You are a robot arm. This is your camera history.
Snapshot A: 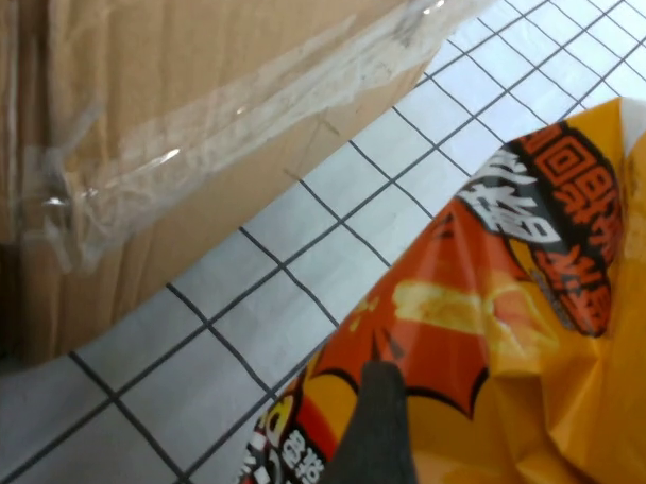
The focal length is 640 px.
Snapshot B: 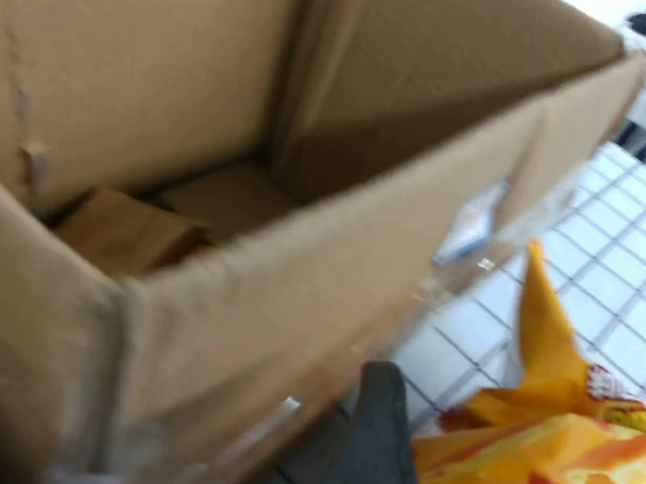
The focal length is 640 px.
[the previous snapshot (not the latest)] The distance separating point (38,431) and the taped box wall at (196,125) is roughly one hundred thirty-five millimetres.
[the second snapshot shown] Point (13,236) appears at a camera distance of ninety-four millimetres.
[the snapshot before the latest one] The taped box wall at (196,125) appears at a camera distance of one hundred sixty-one millimetres.
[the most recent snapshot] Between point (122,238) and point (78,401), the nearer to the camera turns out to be point (78,401).
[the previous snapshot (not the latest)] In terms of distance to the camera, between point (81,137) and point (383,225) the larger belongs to point (383,225).
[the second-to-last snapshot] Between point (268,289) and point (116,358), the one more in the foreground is point (116,358).
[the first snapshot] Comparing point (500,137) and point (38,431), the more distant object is point (500,137).
